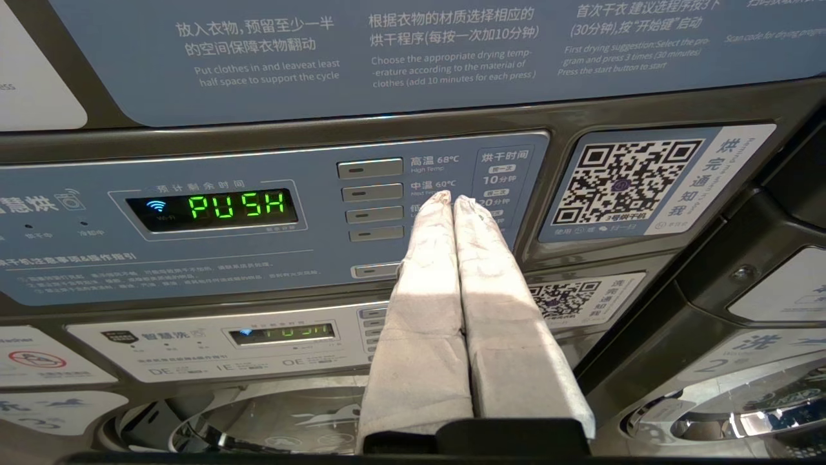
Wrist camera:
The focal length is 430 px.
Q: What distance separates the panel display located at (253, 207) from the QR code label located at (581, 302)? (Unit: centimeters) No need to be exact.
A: Approximately 26 centimeters.
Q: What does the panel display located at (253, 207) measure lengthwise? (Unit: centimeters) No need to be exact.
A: Around 7 centimeters, longest side.
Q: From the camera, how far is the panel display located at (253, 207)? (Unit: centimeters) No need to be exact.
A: Its depth is about 19 centimeters.
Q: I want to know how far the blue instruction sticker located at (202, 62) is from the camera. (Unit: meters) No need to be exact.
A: 0.14 meters from the camera.
